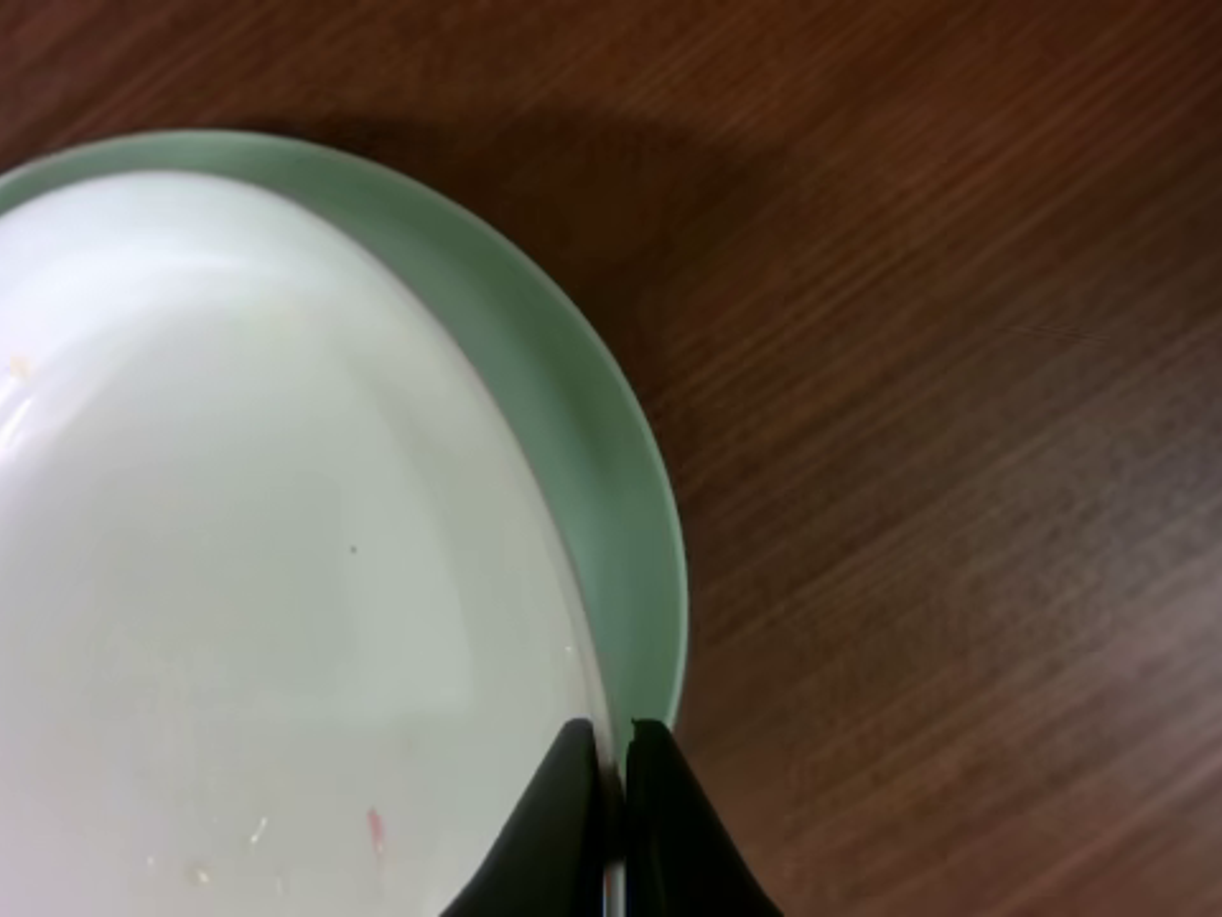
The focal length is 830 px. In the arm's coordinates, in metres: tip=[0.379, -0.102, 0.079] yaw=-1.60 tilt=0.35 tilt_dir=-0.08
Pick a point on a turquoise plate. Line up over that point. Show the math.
Turquoise plate: at (617, 513)
Going straight down, the gripper lands at: (607, 588)
Gap right in the picture ≈ 0.003 m
Gap up in the picture ≈ 0.016 m
Picture right, in the arm's axes = (cos(yaw), sin(yaw)) = (cos(-1.60), sin(-1.60)) = (-0.029, -1.000)
Picture up, in the arm's axes = (-sin(yaw), cos(yaw)) = (1.000, -0.029)
Move = gap right * picture right + gap up * picture up = 0.003 * (-0.029, -1.000) + 0.016 * (1.000, -0.029) = (0.016, -0.003) m
Goal = tip + move = (0.379, -0.102) + (0.016, -0.003) = (0.395, -0.105) m
Distance to move = sqrt(0.016^2 + (-0.003)^2) = 0.016 m
Lined up to begin with (within 0.02 m)? 0.016 < 0.02, so yes
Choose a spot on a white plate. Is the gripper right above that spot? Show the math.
White plate: at (192, 561)
Going straight down, the gripper lands at: (607, 588)
Gap right in the picture ≈ -0.066 m
Gap up in the picture ≈ 0.015 m
Picture right, in the arm's axes = (cos(yaw), sin(yaw)) = (cos(-1.60), sin(-1.60)) = (-0.029, -1.000)
Picture up, in the arm's axes = (-sin(yaw), cos(yaw)) = (1.000, -0.029)
Move = gap right * picture right + gap up * picture up = -0.066 * (-0.029, -1.000) + 0.015 * (1.000, -0.029) = (0.017, 0.066) m
Goal = tip + move = (0.379, -0.102) + (0.017, 0.066) = (0.396, -0.036) m
Distance to move = sqrt(0.017^2 + 0.066^2) = 0.068 m
Lined up (within 0.02 m)? 0.068 >= 0.02, so no
